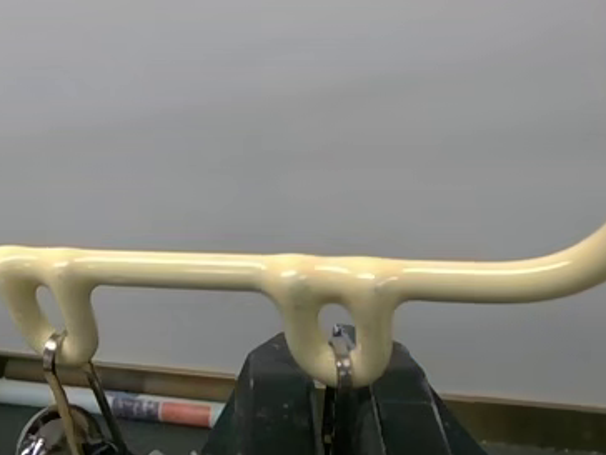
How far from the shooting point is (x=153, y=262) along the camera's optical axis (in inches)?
3.19

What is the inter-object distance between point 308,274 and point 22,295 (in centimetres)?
4.4

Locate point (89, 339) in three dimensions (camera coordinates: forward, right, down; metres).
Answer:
(0.092, -0.031, 0.016)

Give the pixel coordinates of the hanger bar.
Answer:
(147, 272)

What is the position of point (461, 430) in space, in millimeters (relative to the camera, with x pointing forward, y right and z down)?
(72, 18, 23)

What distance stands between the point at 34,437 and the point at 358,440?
0.062 metres

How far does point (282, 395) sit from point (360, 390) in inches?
0.41

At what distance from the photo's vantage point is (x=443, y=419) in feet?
0.240

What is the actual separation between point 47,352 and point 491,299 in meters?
0.064

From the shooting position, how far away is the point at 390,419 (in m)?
0.072

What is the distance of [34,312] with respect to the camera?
0.093 meters

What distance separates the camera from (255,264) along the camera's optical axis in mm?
77

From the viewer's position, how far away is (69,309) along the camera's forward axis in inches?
3.47

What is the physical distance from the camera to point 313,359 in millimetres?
79

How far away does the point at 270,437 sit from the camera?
6.9cm
